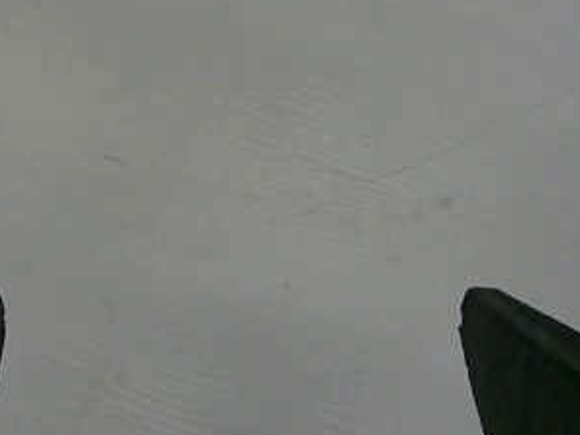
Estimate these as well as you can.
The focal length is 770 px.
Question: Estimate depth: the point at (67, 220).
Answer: 34.3 cm

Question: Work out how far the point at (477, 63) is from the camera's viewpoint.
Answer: 35.4 cm

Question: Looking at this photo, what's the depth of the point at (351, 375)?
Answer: 34.6 cm

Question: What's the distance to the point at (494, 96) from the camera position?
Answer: 35.4 cm

